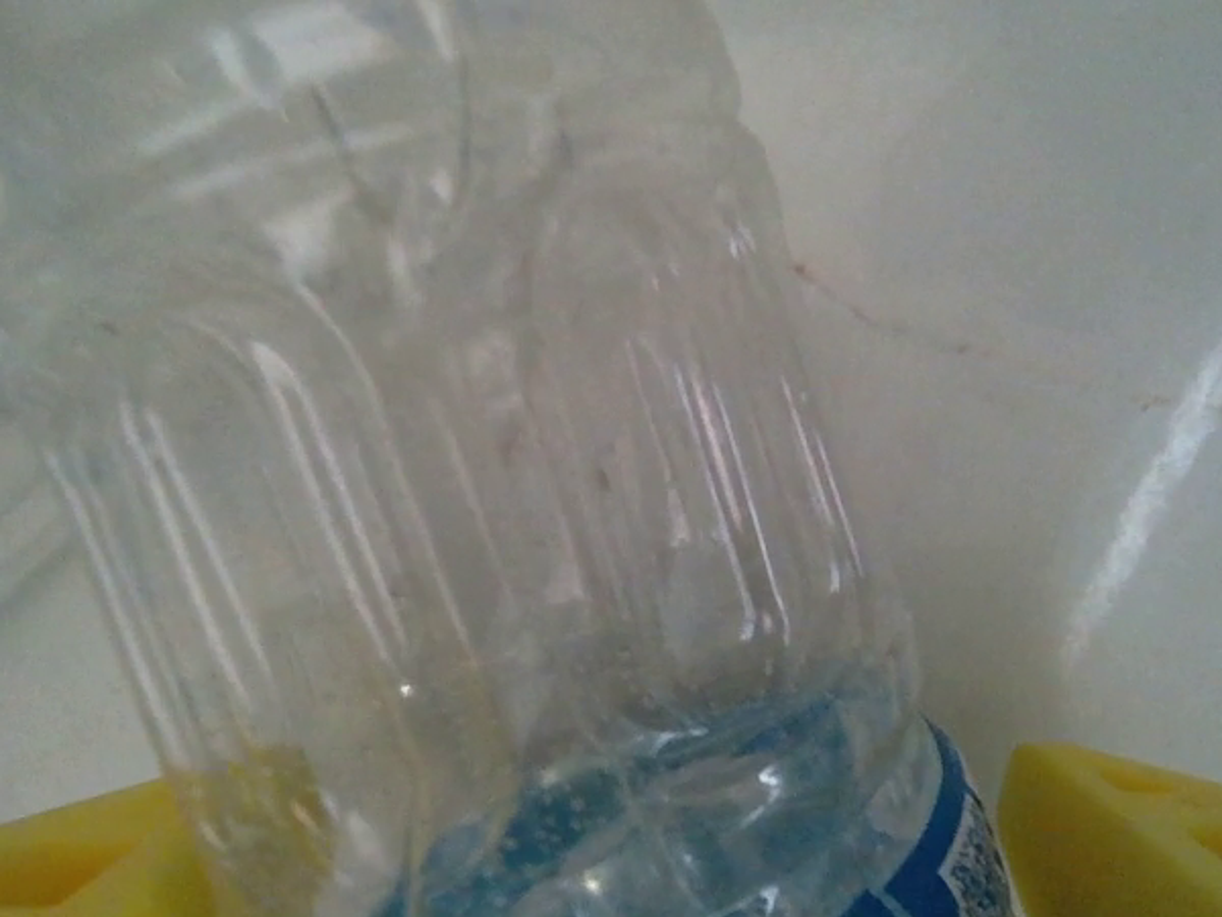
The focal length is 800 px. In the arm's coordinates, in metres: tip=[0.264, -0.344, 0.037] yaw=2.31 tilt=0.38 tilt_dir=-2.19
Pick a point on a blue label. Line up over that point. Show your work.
Blue label: at (921, 901)
Where the gripper would land: (666, 786)
Error right in the picture ≈ 0.023 m
Error up in the picture ≈ 0.003 m
Picture right, in the arm's axes = (cos(yaw), sin(yaw)) = (cos(2.31), sin(2.31)) = (-0.674, 0.739)
Picture up, in the arm's axes = (-sin(yaw), cos(yaw)) = (-0.739, -0.674)
Move = error right × picture right + error up × picture up = 0.023 × (-0.674, 0.739) + 0.003 × (-0.739, -0.674) = (-0.018, 0.015) m
Target = tip + move = (0.264, -0.344) + (-0.018, 0.015) = (0.246, -0.329) m
Length of the move = √((-0.018)² + 0.015²) = 0.023 m
Lined up before moving (within 0.02 m)? 0.023 ≥ 0.02, so no
